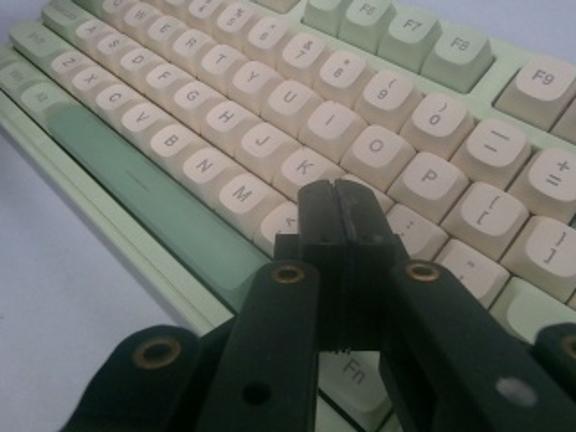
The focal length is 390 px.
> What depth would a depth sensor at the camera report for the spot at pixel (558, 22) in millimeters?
175mm
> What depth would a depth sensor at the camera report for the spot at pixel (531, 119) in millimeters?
116mm
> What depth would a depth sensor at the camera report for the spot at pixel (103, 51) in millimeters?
171mm
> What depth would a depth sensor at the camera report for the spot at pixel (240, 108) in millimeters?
141mm
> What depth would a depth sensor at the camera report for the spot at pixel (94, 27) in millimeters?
182mm
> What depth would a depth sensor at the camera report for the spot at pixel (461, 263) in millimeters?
99mm
